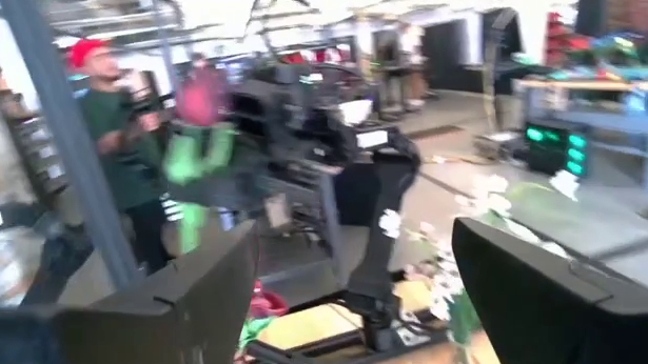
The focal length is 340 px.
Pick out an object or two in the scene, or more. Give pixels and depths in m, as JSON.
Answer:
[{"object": "person", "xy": [120, 140], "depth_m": 1.715}]

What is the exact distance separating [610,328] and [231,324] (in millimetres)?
77

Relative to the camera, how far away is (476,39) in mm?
4947

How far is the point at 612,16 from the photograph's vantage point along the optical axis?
3287 mm

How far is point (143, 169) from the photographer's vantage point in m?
1.790

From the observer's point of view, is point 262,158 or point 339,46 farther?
point 339,46

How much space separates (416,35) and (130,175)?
4.577 metres

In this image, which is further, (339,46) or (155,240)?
(339,46)

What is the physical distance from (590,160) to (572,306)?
3897mm

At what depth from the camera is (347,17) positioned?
4.933 meters

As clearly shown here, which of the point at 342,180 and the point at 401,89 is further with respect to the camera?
the point at 401,89

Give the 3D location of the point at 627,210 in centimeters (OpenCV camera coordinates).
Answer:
(215.7, 20.5, 247.0)

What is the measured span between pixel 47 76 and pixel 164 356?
0.460m

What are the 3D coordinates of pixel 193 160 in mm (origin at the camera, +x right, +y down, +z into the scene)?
(-101, -17, 263)

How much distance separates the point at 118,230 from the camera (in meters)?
0.453

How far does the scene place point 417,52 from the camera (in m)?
5.124

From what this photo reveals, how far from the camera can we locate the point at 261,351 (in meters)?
0.562

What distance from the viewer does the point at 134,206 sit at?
184.8cm
